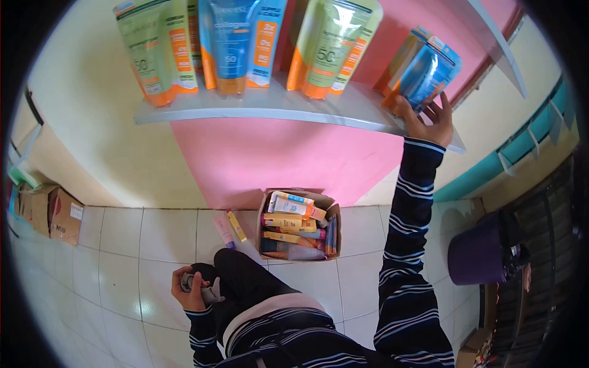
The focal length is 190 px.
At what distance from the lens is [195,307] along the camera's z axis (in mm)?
260

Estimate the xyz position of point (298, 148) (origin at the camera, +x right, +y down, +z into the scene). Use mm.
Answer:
(5, -103, 459)

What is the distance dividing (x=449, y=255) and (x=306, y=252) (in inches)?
40.93

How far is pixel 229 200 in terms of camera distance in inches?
28.45

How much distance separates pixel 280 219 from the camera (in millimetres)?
650

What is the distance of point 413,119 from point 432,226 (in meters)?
1.149

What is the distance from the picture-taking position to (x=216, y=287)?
355mm

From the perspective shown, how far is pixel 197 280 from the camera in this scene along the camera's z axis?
29.5cm

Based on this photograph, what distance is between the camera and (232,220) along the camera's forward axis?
73.2 centimetres

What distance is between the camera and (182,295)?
26.0cm

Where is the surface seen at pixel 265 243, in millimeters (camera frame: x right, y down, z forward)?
(-117, 205, 712)

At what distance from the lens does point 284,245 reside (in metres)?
0.687

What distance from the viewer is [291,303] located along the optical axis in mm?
425

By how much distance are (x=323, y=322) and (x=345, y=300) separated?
43.6 centimetres

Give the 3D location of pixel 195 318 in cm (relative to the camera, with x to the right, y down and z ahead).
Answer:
(-19.0, 24.3, 25.8)

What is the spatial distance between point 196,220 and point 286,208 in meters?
0.416
